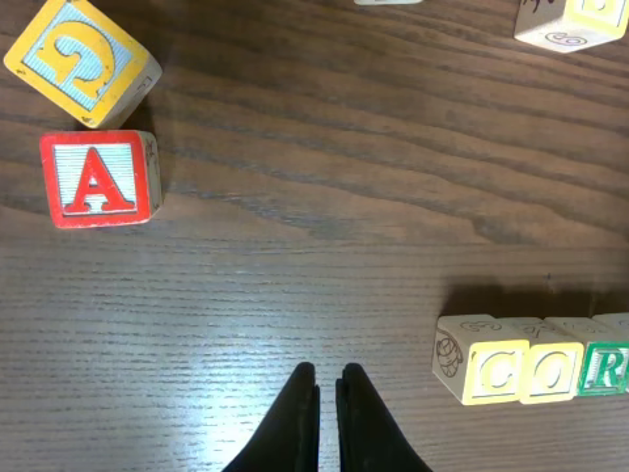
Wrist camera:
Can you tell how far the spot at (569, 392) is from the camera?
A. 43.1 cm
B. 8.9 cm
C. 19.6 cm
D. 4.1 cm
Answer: C
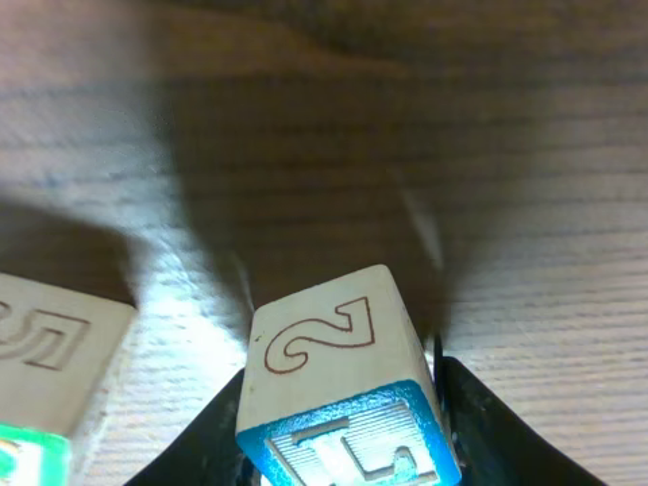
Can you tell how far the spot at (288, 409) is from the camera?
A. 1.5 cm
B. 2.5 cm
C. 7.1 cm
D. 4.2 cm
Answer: C
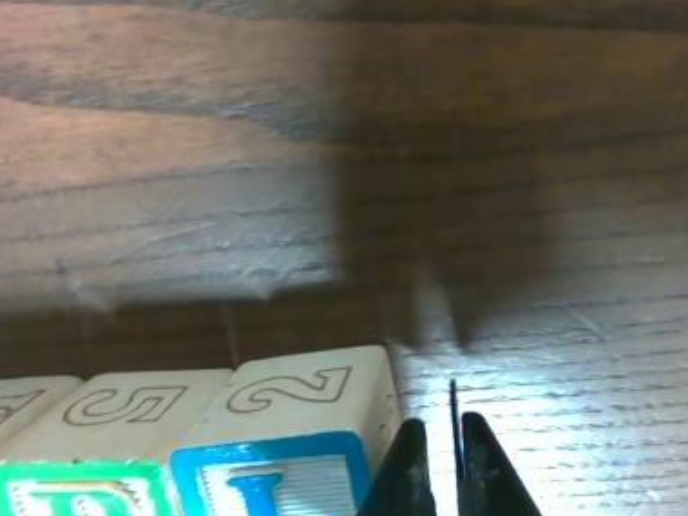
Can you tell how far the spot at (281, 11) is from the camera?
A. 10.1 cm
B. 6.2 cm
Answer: A
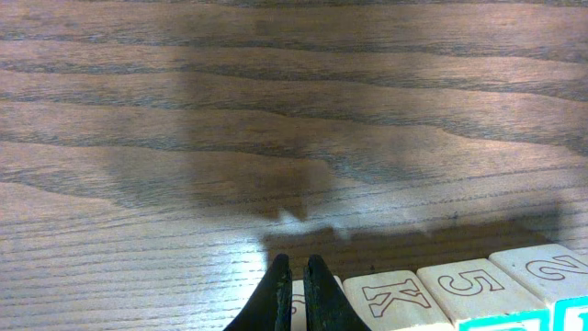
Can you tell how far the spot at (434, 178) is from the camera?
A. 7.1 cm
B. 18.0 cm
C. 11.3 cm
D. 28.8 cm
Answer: C
